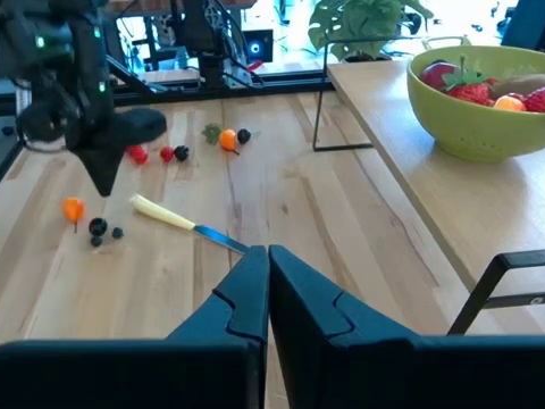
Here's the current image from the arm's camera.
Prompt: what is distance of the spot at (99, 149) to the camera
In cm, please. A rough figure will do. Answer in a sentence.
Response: Its depth is about 41 cm.

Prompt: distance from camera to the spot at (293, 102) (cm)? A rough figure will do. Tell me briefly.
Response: Roughly 77 cm from the viewpoint.

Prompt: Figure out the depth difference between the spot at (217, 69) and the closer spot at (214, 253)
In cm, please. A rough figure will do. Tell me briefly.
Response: Just about 30 cm.

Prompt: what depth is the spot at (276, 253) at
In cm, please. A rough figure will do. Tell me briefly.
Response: About 10 cm.

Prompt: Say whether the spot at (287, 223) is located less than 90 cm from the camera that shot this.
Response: yes

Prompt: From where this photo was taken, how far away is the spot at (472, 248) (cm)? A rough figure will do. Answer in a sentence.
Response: The camera is 28 cm from the spot at (472, 248).

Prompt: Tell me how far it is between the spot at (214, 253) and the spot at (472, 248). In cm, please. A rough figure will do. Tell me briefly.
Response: About 28 cm.

